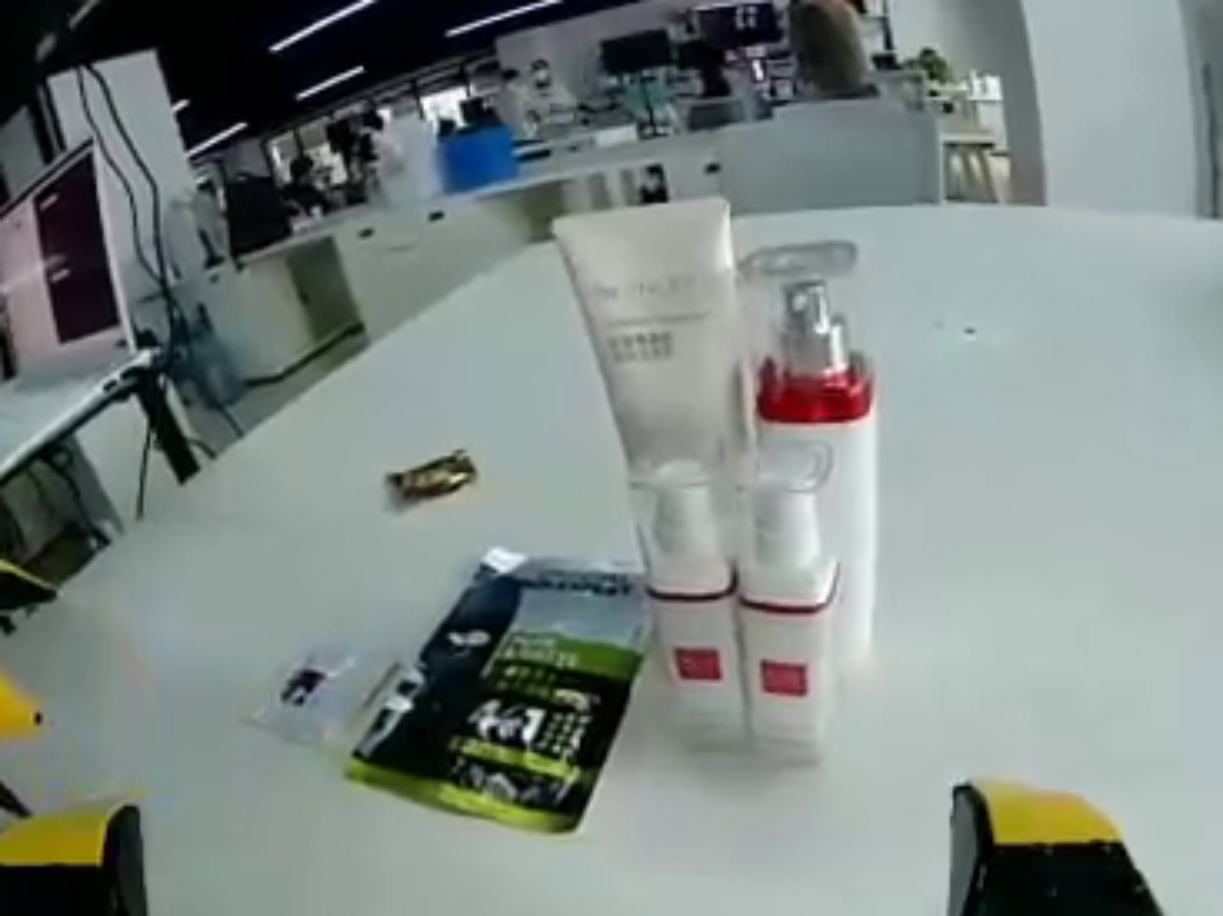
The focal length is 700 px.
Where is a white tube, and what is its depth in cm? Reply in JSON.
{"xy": [651, 271], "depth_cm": 21.9}
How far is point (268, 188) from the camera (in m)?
3.304
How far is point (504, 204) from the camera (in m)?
2.739
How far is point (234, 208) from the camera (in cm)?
326.7
